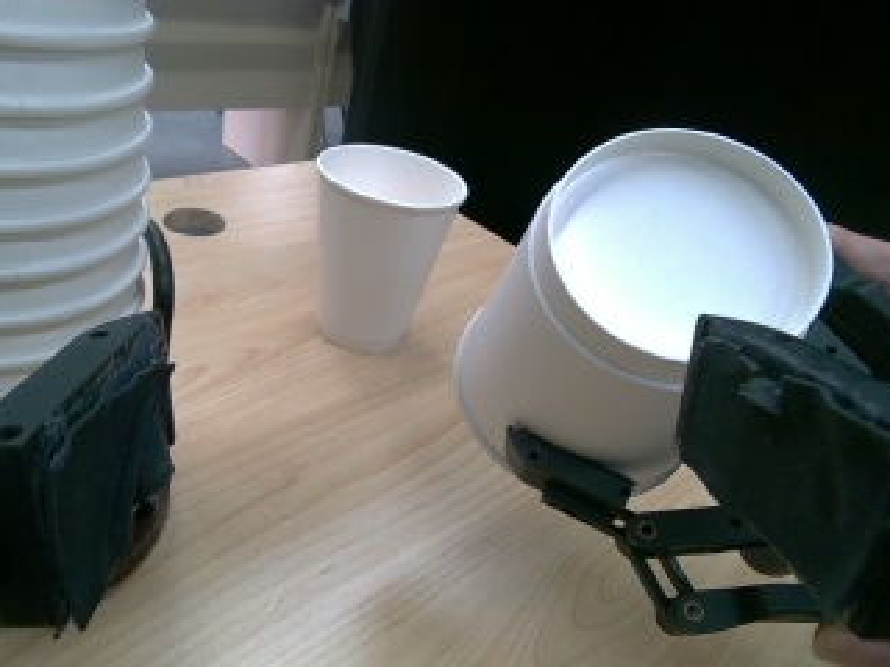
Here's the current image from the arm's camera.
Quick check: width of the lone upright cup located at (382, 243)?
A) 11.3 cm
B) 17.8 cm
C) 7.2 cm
C) 7.2 cm
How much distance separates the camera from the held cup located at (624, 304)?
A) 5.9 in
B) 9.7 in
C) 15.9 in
A) 5.9 in
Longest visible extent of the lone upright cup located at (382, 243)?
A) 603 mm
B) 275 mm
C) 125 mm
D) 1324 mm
C) 125 mm
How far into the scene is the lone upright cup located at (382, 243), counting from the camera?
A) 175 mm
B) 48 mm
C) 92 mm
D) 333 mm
D) 333 mm
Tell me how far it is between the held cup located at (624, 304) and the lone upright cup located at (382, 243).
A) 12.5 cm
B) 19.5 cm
B) 19.5 cm
